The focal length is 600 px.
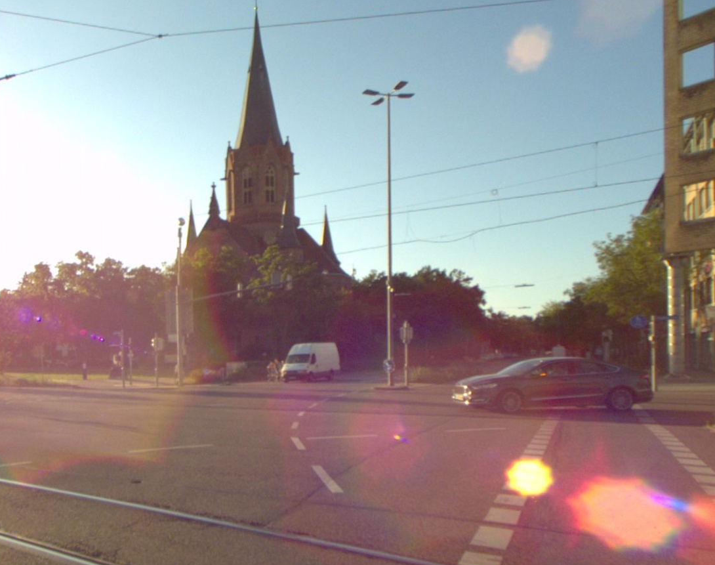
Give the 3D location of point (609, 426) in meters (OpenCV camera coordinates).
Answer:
(5.32, 3.40, 15.79)

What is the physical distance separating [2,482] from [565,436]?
10.6m

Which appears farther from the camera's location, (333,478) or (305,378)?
(305,378)

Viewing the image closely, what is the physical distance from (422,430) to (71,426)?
7.79 m

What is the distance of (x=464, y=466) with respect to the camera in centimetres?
898

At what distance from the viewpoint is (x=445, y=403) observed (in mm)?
21809

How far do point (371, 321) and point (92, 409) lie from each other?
64382 mm

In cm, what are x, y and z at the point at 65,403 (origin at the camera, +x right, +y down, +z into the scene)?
(-1073, 436, 1984)

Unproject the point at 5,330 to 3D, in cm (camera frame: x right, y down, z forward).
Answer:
(-2682, 325, 4032)

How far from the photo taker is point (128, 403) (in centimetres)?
1974

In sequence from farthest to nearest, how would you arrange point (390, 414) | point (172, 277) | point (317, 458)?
point (172, 277)
point (390, 414)
point (317, 458)

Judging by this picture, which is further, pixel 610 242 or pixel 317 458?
pixel 610 242

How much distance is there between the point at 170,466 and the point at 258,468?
1.29 meters

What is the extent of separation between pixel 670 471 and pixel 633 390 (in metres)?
9.39

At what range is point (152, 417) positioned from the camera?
1523 cm

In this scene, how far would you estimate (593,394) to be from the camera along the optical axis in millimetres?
17991

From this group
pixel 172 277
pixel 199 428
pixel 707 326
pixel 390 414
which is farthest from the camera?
pixel 172 277

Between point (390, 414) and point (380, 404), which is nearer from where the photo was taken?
point (390, 414)

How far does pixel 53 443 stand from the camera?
9.82 meters

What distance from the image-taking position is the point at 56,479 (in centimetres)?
705

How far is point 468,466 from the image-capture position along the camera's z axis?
8886mm

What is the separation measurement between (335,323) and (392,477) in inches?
2626

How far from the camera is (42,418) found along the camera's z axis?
45.9 feet
